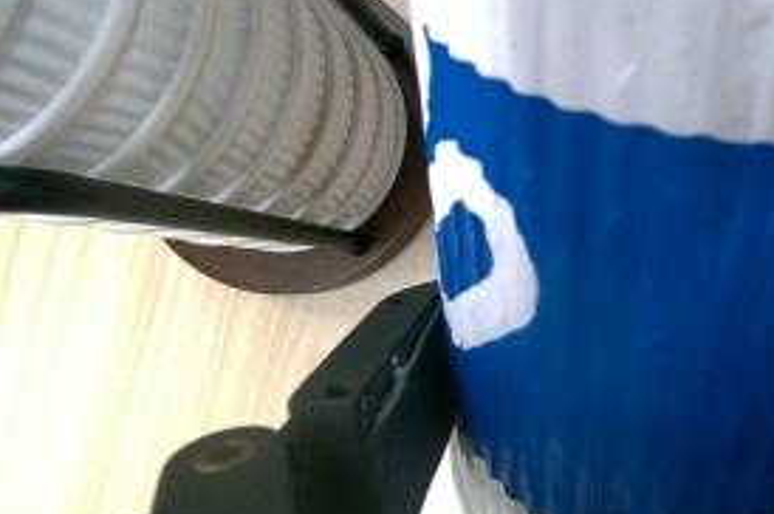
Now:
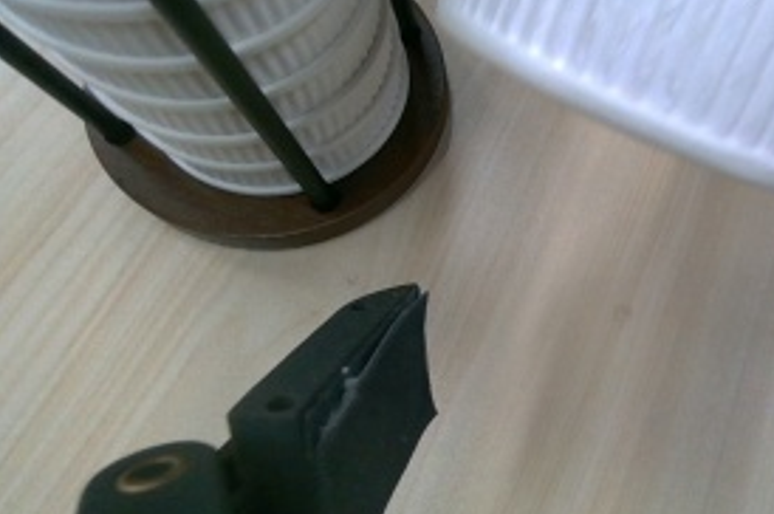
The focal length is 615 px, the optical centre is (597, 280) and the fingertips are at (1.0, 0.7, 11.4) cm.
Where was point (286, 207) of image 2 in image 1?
[327, 257]
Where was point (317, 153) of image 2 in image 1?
[338, 214]
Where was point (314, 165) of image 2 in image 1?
[338, 222]
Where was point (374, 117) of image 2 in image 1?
[378, 164]
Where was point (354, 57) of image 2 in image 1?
[340, 131]
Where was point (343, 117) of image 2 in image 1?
[350, 179]
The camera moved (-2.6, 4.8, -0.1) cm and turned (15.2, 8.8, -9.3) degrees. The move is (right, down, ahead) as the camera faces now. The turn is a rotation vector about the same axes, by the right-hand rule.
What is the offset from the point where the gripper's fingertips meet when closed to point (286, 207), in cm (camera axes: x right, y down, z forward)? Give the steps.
Match in image 1: (327, 257)
Lens distortion: small
Without the rotation = (327, 257) rotated by (-15.2, -8.8, 9.3) degrees = (194, 370)
Parallax in y = 370 - 207 = 163 px
Pixels from centre = 370 - 280 = 90 px
Depth = (focal length * move down - pixels from centre * move ahead) / parallax = (615 * 4.8 - 90 * (-0.1)) / 163 = (2952 - (-9)) / 163 = 2961 / 163 = 18.2 cm
Right of the camera = (x - centre x) * depth / focal length = (286 - 597) * 18.2 / 615 = -9.2 cm
Down from the camera = (y - centre y) * depth / focal length = (207 - 280) * 18.2 / 615 = -2.2 cm
Offset = (right, down, depth) - fingertips = (-9.2, -2.2, 18.2) - (1.0, 0.7, 11.4) = (-10.2, -2.9, 6.8) cm
If I closed now, would that point be between the fingertips? no
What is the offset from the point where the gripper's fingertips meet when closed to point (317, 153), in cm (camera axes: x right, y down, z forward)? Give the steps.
Match in image 1: (338, 214)
Lens distortion: small
Without the rotation = (338, 214) rotated by (-15.2, -8.8, 9.3) degrees = (221, 326)
Parallax in y = 326 - 153 = 173 px
Pixels from centre = 326 - 280 = 46 px
Depth = (focal length * move down - pixels from centre * move ahead) / parallax = (615 * 4.8 - 46 * (-0.1)) / 173 = (2952 - (-4.6)) / 173 = 2956.6 / 173 = 17.1 cm
Right of the camera = (x - centre x) * depth / focal length = (317 - 597) * 17.1 / 615 = -7.8 cm
Down from the camera = (y - centre y) * depth / focal length = (153 - 280) * 17.1 / 615 = -3.5 cm
Offset = (right, down, depth) - fingertips = (-7.8, -3.5, 17.1) - (1.0, 0.7, 11.4) = (-8.8, -4.2, 5.7) cm
If I closed now, would that point be between the fingertips? no
